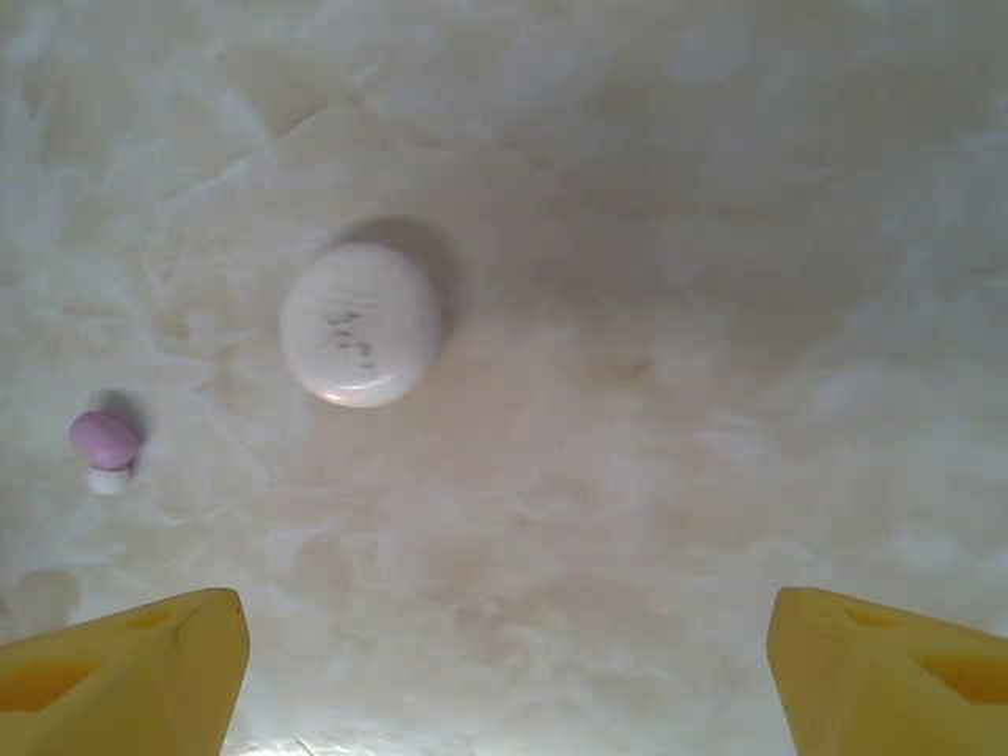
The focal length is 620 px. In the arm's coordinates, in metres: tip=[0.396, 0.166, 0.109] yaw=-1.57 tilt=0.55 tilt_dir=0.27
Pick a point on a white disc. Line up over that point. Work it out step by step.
White disc: pixel (364, 325)
Spot straight below the gripper: (557, 523)
Error right in the image ≈ -0.055 m
Error up in the image ≈ 0.060 m
Image right, in the arm's axes = (cos(yaw), sin(yaw)) = (cos(-1.57), sin(-1.57)) = (0.001, -1.000)
Image up, in the arm's axes = (-sin(yaw), cos(yaw)) = (1.000, 0.001)
Move = error right × image right + error up × image up = -0.055 × (0.001, -1.000) + 0.060 × (1.000, 0.001) = (0.060, 0.055) m
New position = tip + move = (0.396, 0.166) + (0.060, 0.055) = (0.456, 0.221) m
Length of the move = √(0.060² + 0.055²) = 0.081 m
Lined up before moving (within 0.02 m)? 0.081 ≥ 0.02, so no
